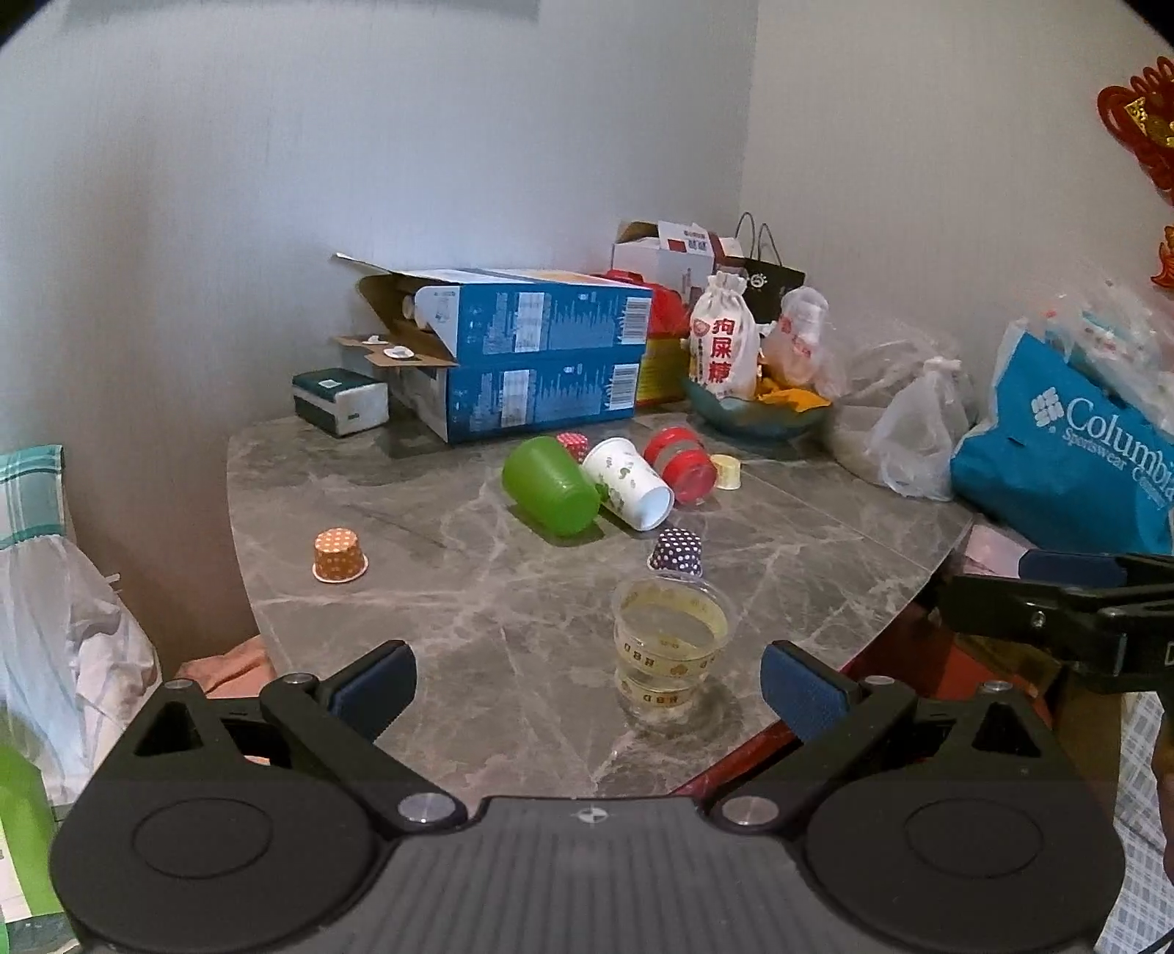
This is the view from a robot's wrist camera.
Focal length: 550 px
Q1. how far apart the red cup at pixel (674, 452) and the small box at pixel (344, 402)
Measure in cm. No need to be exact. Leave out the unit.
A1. 43

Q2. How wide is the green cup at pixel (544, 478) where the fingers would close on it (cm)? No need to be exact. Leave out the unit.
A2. 6

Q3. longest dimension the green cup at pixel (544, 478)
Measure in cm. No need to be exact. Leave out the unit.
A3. 10

